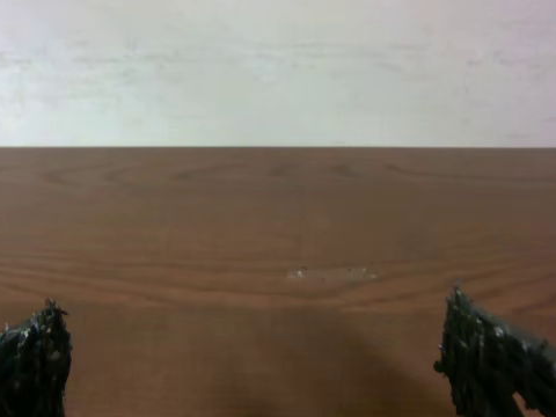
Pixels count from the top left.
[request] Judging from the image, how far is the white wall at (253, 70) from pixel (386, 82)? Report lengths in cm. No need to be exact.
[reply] 20
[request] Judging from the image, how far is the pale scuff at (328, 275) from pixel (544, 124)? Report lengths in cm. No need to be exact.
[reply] 49
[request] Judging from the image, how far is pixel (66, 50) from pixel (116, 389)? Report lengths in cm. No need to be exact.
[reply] 49
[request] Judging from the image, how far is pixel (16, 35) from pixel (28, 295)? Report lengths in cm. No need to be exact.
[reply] 40
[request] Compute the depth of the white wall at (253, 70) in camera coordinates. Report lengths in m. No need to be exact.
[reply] 0.55
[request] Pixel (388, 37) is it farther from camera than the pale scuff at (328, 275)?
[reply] Yes.
